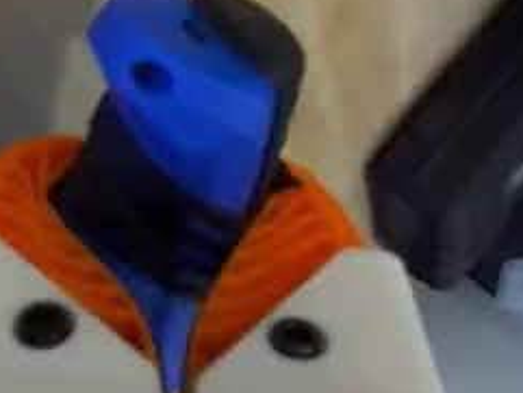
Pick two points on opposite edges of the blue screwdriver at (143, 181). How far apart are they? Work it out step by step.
Actual size ≈ 3.9 cm
Edge pixels: (73, 163), (256, 211)
Size in pixels = √((256 − 73)² + (211 − 163)²) = 189 px
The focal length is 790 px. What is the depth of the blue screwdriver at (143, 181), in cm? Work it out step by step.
Depth = focal length × actual size / size in pixels = 790 × 3.9 / 189 = 16.3 cm
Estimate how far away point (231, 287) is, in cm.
14.5
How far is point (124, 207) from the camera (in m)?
0.163
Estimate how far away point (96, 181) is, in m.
0.164
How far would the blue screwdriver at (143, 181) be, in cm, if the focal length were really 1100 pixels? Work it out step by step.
Depth = focal length × actual size / size in pixels = 1100 × 3.9 / 189 = 22.7 cm
